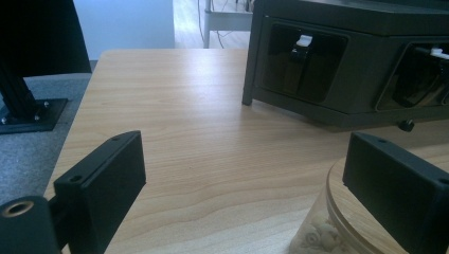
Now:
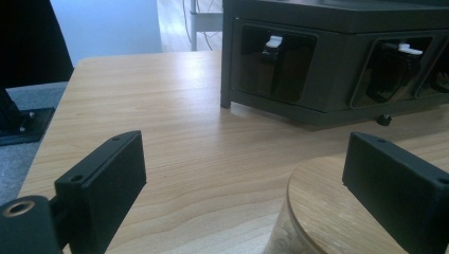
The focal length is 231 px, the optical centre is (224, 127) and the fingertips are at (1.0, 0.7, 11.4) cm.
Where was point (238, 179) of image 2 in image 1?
[262, 175]
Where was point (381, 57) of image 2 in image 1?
[411, 61]
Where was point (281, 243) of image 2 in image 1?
[312, 238]
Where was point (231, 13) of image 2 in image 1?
[261, 11]
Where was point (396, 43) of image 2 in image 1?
[428, 48]
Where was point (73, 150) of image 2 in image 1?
[100, 138]
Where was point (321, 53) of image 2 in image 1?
[351, 54]
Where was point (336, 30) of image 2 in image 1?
[369, 31]
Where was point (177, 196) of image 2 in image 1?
[202, 188]
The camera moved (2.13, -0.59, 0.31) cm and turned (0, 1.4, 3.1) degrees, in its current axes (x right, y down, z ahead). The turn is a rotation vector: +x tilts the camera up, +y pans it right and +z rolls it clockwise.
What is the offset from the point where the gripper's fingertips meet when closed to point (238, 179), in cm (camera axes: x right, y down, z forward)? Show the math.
In image 1: (262, 175)
Lens distortion: small
With the camera's turn undone = (262, 175) rotated by (0, -1.4, -3.1) degrees = (259, 173)
Disparity in x = 259 − 238 = 21 px
Pixels from centre = 259 − 224 = 35 px
Depth = (focal length × move right − pixels from centre × move ahead) ÷ disparity = (231 × 2.13 − 35 × 0.31) ÷ 21 = (492.03 − 10.85) ÷ 21 = 481.18 ÷ 21 = 22.9 cm
Right of the camera = (x − centre x) × depth ÷ focal length = (238 − 224) × 22.9 ÷ 231 = 1.4 cm
Down from the camera = (y − centre y) × depth ÷ focal length = (179 − 127) × 22.9 ÷ 231 = 5.2 cm
From the fingertips = (right, down, depth) − fingertips = (1.4, 5.2, 22.9) − (1.0, 0.7, 11.4) = (0.4, 4.5, 11.5) cm
If I closed now, would that point be between the fingertips? no
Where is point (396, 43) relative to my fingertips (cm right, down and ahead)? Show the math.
In image 1: (428, 48)
Lens distortion: small
With the camera's turn undone = (428, 48) rotated by (0, -1.4, -3.1) degrees = (414, 39)
Disparity in x = 414 − 396 = 18 px
Pixels from centre = 414 − 224 = 190 px
Depth = (focal length × move right − pixels from centre × move ahead) ÷ disparity = (231 × 2.13 − 190 × 0.31) ÷ 18 = (492.03 − 58.9) ÷ 18 = 433.13 ÷ 18 = 24.1 cm
Right of the camera ≈ 18.2 cm
Down from the camera ≈ -8.8 cm
From the fingertips = (right, down, depth) − fingertips = (18.2, -8.8, 24.1) − (1.0, 0.7, 11.4) = (17.2, -9.5, 12.7) cm
If I closed now, would that point be between the fingertips? no
